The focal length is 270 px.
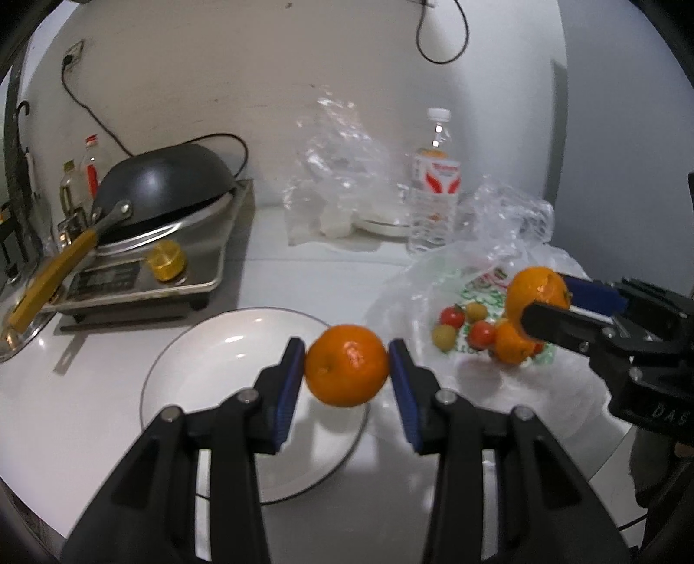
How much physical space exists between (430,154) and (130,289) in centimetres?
38.6

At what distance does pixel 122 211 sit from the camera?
0.864ft

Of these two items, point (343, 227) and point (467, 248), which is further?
point (343, 227)

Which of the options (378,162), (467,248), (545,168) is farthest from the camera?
(545,168)

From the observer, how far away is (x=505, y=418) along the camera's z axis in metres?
0.065

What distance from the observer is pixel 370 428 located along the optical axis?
0.172 m

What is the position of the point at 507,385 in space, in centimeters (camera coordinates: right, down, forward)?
(14.9, 9.7, 19.6)

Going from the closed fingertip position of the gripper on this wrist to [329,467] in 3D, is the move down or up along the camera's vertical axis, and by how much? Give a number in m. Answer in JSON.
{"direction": "down", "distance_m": 0.071}

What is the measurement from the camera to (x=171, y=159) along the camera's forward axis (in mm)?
319

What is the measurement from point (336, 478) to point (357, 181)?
1.060 ft

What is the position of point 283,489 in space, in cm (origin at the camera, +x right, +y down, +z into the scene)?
(-3.5, 12.0, 11.4)

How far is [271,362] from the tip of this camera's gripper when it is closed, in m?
0.114

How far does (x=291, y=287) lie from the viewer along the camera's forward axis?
330 millimetres

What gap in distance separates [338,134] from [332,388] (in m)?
0.315

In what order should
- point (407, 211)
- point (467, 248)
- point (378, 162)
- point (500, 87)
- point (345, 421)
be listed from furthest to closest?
1. point (500, 87)
2. point (407, 211)
3. point (378, 162)
4. point (467, 248)
5. point (345, 421)

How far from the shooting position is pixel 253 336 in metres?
0.233

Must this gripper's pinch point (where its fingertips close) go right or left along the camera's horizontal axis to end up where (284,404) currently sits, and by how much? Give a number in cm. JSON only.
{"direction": "left", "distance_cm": 1.9}

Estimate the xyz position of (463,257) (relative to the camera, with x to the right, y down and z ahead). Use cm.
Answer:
(13.6, -2.6, 28.3)

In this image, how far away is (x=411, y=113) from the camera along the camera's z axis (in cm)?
55.8

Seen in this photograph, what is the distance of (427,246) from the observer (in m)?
0.373

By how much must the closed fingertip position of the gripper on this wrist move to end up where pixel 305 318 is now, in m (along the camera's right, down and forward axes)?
(-0.035, 0.000, 0.102)

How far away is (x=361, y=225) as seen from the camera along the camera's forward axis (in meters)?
0.445

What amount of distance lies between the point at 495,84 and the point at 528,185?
36.9 cm

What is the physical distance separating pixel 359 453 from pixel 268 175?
23.59 inches

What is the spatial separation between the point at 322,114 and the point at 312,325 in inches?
10.88

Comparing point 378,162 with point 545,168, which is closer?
point 378,162

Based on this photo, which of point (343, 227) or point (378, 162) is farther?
point (343, 227)
